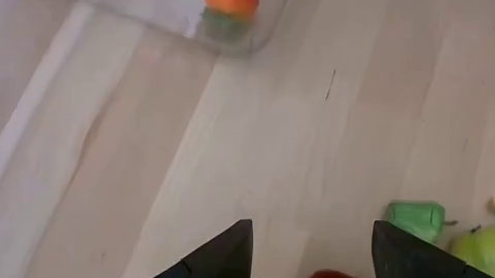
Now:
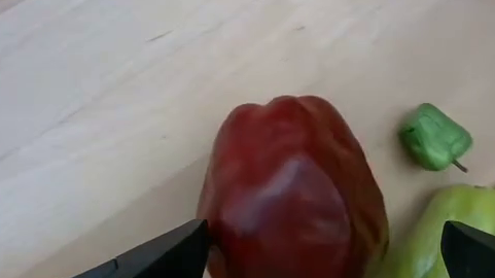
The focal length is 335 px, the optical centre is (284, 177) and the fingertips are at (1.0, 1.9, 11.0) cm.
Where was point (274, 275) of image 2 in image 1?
out of view
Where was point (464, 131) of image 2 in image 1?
[431, 203]
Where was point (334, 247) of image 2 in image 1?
out of view
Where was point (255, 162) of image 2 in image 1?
out of view
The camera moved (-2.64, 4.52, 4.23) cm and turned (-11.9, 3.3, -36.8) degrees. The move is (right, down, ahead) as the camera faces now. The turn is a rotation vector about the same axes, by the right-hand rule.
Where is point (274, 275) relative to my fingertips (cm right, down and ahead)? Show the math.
Same point in image 1: out of view, so can't triangulate
Depth by eye ≈ 9.9 cm
Right of the camera = (x − centre x) × depth ÷ focal length = (274 − 284) × 9.9 ÷ 335 = -0.3 cm
Down from the camera = (y − centre y) × depth ÷ focal length = (275 − 177) × 9.9 ÷ 335 = 2.9 cm
Offset = (right, down, depth) − fingertips = (-0.3, 2.9, 9.9) − (1.0, 1.9, 11.0) = (-1.3, 1.0, -1.1) cm
Between the fingers? yes
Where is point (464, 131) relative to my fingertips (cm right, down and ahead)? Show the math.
Same point in image 1: (431, 203)
Lens distortion: small
Without the rotation = (431, 203) rotated by (11.9, -3.3, 36.8) degrees = (385, 212)
Shift in y = 212 − 131 = 81 px
Pixels from centre = 212 − 177 = 35 px
Depth = (focal length × move down − pixels from centre × move ahead) ÷ shift = (335 × 4.52 − 35 × 4.23) ÷ 81 = (1514.2 − 148.05) ÷ 81 = 1366.15 ÷ 81 = 16.9 cm
Right of the camera = (x − centre x) × depth ÷ focal length = (464 − 284) × 16.9 ÷ 335 = 9.1 cm
Down from the camera = (y − centre y) × depth ÷ focal length = (131 − 177) × 16.9 ÷ 335 = -2.3 cm
Offset = (right, down, depth) − fingertips = (9.1, -2.3, 16.9) − (1.0, 1.9, 11.0) = (8.1, -4.2, 5.9) cm
Between the fingers? no
